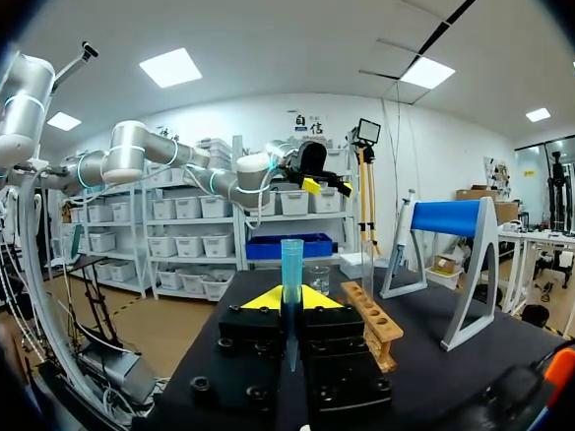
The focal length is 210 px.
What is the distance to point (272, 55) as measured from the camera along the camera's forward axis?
1711mm

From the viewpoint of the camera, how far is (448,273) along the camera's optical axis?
171.6 centimetres

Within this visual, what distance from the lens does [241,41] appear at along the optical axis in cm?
143.9

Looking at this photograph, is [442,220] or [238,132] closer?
[442,220]

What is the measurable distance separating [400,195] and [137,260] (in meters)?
3.541

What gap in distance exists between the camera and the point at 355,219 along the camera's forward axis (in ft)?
6.677

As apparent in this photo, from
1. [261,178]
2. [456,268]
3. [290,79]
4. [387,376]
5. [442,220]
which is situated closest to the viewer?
[387,376]

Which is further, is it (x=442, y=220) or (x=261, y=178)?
(x=261, y=178)

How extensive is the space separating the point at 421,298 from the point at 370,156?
6.120 feet

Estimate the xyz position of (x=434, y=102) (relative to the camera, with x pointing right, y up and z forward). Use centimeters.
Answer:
(238.3, 183.3, 237.0)

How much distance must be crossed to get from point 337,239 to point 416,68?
7.959 ft

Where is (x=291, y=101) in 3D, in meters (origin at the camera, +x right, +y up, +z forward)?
(0.052, 1.555, 2.543)

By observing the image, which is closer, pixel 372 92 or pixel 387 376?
pixel 387 376

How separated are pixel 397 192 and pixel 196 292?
2838 mm

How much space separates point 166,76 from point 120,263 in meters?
2.532

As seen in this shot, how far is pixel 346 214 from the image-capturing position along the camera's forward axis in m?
2.025

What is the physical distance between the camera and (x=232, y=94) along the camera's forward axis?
2.470 meters

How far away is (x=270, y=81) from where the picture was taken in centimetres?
221.8

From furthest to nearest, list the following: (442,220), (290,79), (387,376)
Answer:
(290,79), (442,220), (387,376)

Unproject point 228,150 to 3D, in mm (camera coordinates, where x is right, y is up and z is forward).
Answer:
(-686, 760, 2273)

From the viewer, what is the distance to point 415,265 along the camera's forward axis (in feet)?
8.547

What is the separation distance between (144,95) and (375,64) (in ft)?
9.802

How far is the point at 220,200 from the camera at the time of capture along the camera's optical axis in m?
2.053
